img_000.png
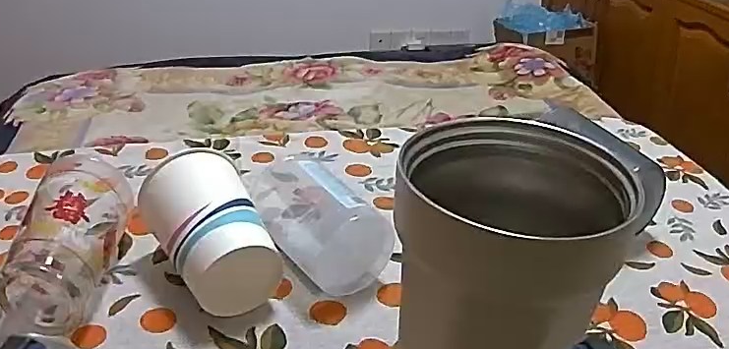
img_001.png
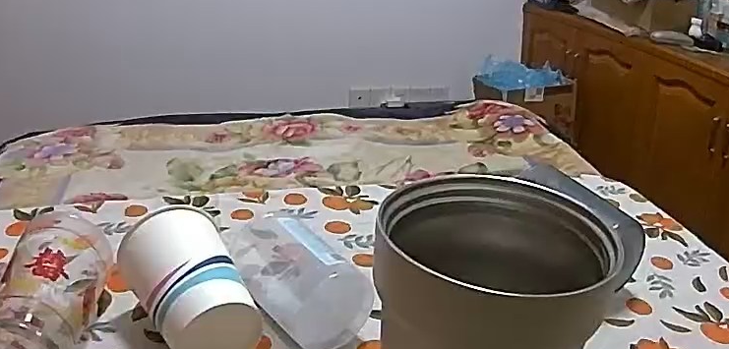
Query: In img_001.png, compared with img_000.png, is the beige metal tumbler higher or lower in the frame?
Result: Lower
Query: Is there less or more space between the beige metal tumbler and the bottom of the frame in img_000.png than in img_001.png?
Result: More
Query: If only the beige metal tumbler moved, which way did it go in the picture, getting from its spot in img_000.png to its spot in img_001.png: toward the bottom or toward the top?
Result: Toward the bottom
